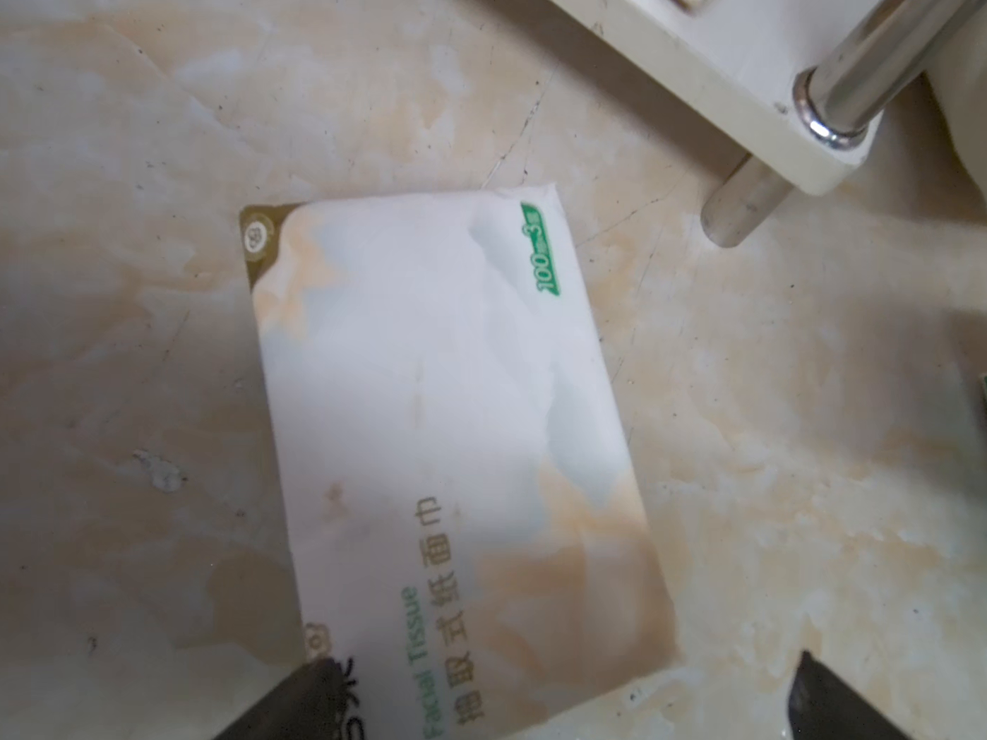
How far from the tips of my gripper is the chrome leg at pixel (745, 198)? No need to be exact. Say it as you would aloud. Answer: nineteen centimetres
